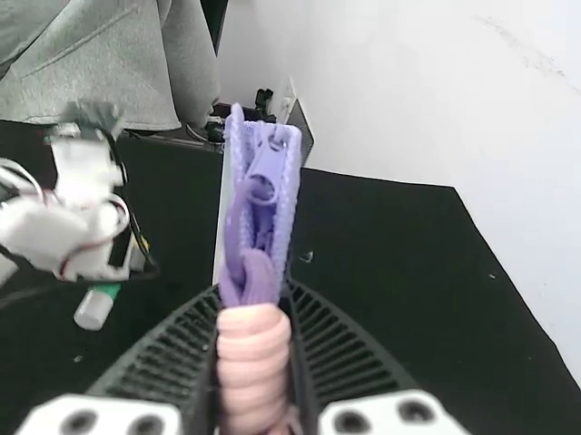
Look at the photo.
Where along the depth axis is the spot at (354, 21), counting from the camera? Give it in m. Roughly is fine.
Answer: 0.94 metres
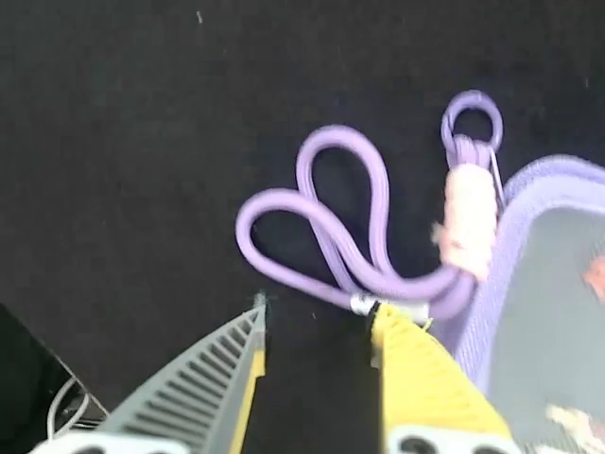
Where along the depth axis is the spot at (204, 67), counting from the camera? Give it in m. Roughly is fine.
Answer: 0.15 metres
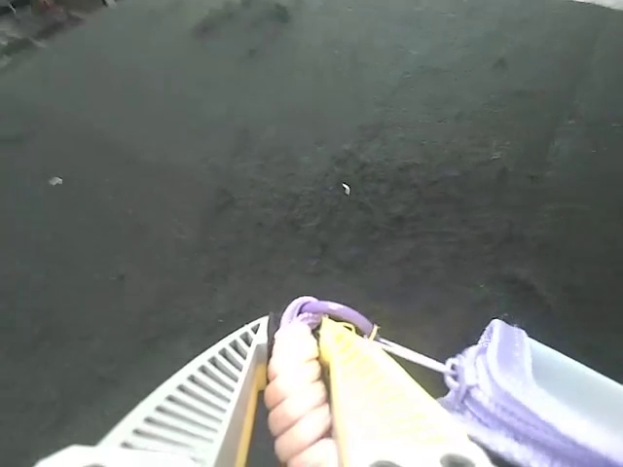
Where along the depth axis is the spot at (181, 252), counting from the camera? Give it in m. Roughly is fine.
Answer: 0.27 metres
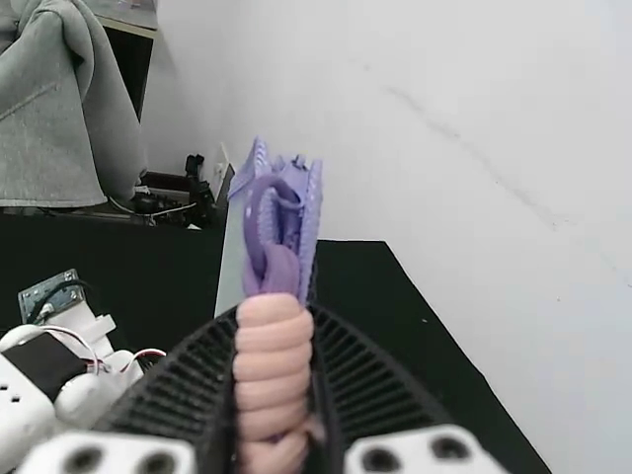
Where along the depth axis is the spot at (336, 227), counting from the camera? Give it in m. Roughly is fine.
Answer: 0.86 metres
